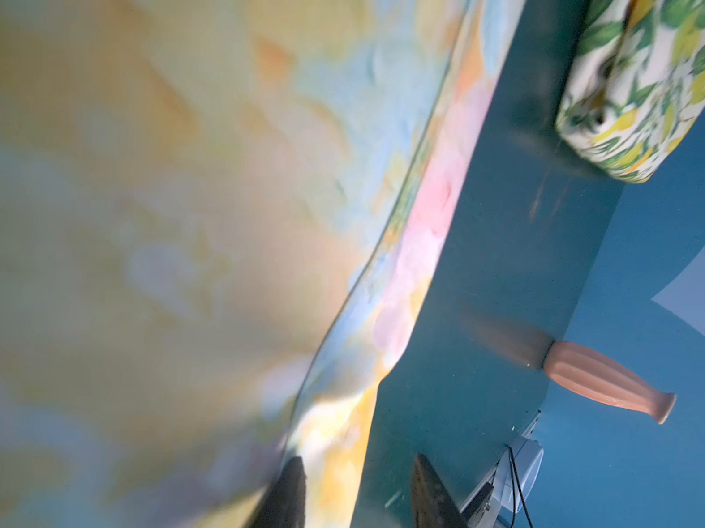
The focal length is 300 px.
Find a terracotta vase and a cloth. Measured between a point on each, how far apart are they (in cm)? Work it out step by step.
Terracotta vase: pixel (583, 370), depth ≈ 38.5 cm
Cloth: pixel (655, 49), depth ≈ 14.4 cm
Difference in the image plane ≈ 25.1 cm
Depth difference = 38.5 - 14.4 = 24.1 cm
Straight-line distance = √(difference in the image plane² + depth difference²) = √(25.1² + 24.1²) = 34.8 cm
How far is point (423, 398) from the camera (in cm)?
17.6
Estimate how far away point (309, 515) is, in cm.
11.5
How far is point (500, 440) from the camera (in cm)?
38.4
